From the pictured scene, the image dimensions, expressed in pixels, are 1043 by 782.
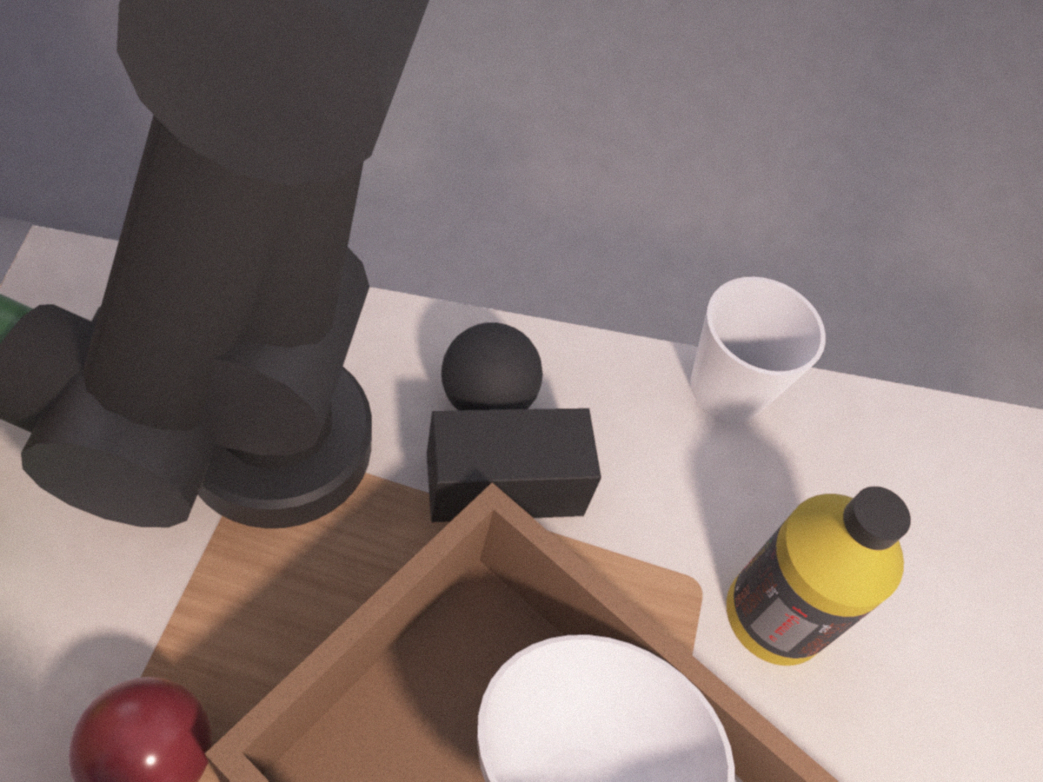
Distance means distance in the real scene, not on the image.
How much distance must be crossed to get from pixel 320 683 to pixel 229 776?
60 millimetres

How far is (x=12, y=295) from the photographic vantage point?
660mm

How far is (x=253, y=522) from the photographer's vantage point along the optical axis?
0.586 m

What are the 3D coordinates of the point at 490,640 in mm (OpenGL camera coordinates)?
(-18, -147, -576)

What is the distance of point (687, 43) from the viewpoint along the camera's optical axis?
96.79 inches

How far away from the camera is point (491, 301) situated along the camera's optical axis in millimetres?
1924

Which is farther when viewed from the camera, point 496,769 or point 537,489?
point 537,489

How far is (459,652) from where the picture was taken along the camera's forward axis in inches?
22.40

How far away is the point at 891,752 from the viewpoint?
57.8 centimetres

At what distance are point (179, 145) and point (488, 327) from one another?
0.937 ft

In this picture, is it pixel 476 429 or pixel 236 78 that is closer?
pixel 236 78

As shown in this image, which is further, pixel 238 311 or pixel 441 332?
pixel 441 332

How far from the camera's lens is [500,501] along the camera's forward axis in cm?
54.5

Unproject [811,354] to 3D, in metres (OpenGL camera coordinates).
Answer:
(0.191, 0.024, -0.645)

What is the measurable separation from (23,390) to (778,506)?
1.518ft

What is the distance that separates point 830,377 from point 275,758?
46.2 cm

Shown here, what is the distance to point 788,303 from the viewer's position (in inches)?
26.18

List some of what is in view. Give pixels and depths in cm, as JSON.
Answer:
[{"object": "ball", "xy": [141, 735], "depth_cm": 46.1}, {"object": "bottle", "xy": [819, 574], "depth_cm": 51.2}]
